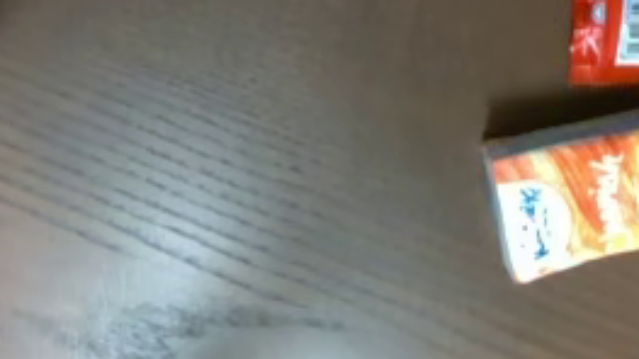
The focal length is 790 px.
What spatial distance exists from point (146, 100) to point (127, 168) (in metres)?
0.027

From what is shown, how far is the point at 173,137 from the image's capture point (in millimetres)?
313

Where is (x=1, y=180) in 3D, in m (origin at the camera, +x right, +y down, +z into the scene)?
(-0.114, 0.001, 0.319)

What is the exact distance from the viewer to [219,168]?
12.42 inches

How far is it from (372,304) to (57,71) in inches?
5.79

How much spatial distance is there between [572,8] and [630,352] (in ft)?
0.506

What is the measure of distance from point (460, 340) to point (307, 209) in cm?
8.6

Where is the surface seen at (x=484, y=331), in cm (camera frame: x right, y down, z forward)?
(7.1, 6.5, 33.0)

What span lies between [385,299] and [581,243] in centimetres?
8.6

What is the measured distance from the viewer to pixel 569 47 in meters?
0.298

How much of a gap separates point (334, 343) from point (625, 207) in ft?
0.435

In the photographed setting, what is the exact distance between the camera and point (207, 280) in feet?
1.075

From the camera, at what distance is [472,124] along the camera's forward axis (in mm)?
307

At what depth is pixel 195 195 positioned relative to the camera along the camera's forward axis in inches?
12.55

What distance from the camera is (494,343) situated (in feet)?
1.088

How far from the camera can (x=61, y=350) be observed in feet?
1.105

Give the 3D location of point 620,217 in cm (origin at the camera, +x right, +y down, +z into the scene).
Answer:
(11.3, 1.4, 28.2)

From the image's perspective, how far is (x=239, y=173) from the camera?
0.316m
